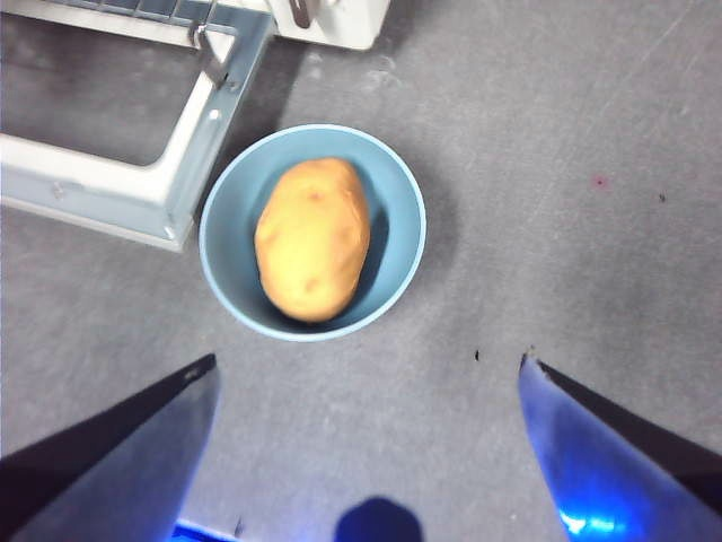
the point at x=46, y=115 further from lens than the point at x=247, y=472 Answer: yes
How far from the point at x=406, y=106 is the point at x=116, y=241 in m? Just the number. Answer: 0.215
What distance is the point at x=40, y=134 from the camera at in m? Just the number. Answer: 0.371
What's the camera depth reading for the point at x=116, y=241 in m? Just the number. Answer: 0.342
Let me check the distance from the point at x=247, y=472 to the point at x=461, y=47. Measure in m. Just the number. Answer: 0.310
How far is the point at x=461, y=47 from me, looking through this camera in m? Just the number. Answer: 0.358
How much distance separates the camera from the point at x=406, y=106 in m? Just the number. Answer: 0.349
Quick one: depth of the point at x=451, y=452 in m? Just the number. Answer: 0.284
